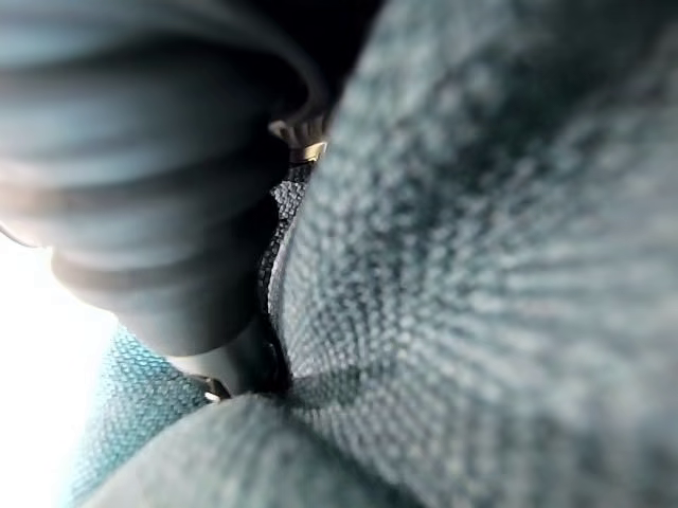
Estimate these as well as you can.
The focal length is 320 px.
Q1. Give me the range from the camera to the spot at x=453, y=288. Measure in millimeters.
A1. 38 mm

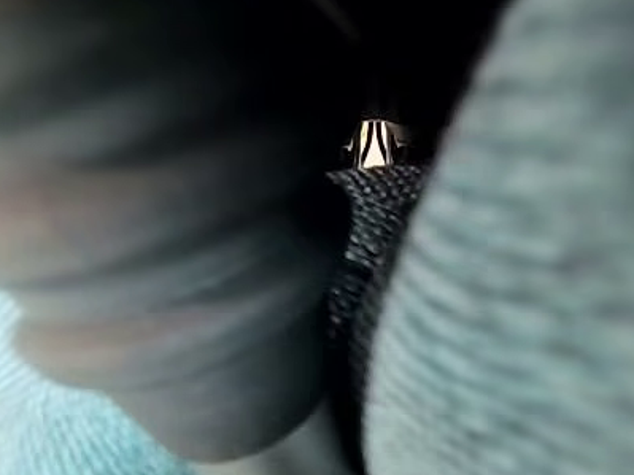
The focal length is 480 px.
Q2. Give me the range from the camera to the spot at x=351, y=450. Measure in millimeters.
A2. 67 mm

